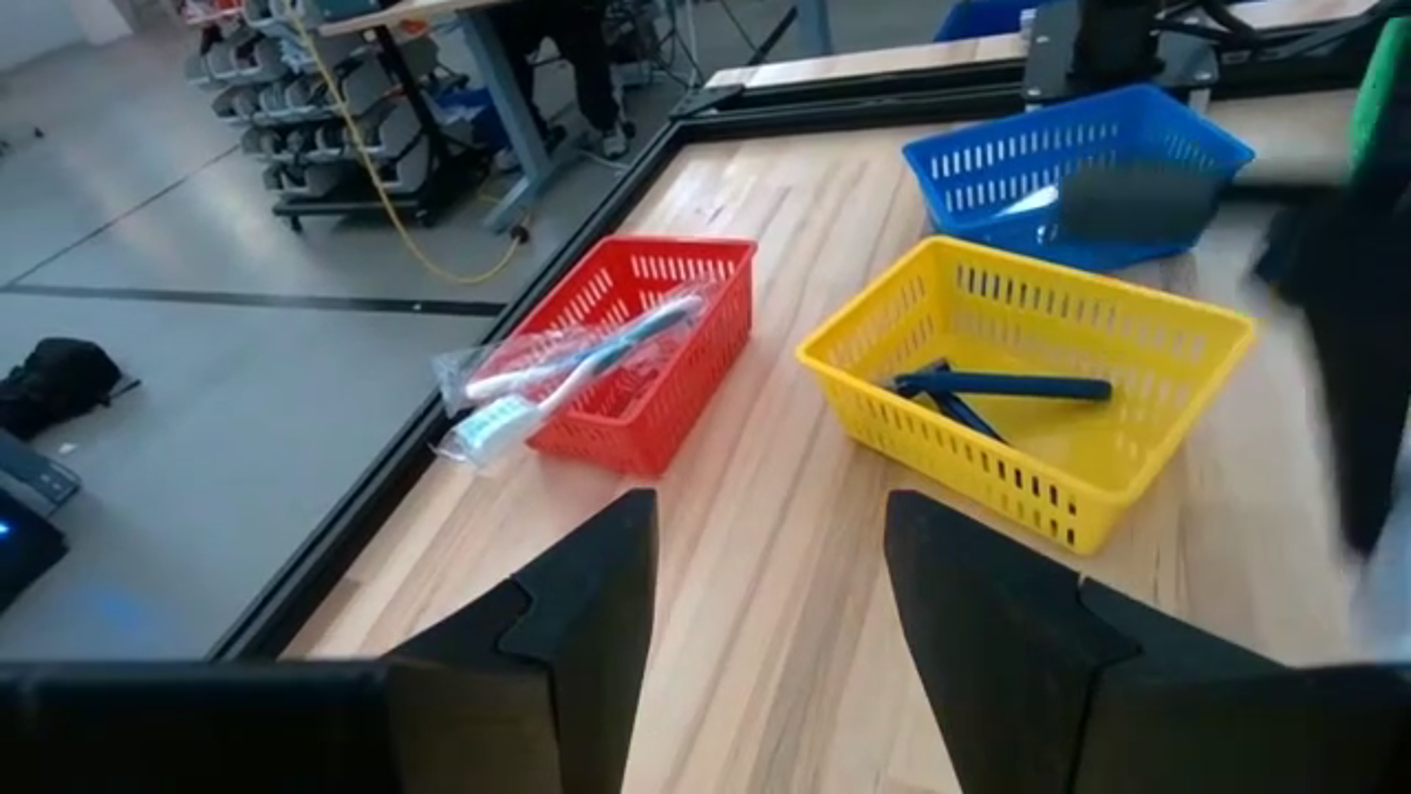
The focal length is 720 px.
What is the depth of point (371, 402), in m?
2.045
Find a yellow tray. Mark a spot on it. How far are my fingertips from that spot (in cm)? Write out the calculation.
Where the fingertips would meet: at (777, 528), depth ≈ 11.0 cm
Yellow tray: at (993, 309), depth ≈ 36.1 cm
Ahead = object depth - fingertip depth = 36.1 - 11.0 = 25.1 cm
Right of the fingertips ≈ 13.3 cm
Down from the fingertips ≈ -6.7 cm
Total distance = sqrt(ahead^2 + right^2 + down^2) = sqrt(25.1^2 + 13.3^2 + (-6.7)^2) = 29.2 cm
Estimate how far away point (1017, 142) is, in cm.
45.0
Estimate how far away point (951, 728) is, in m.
0.085
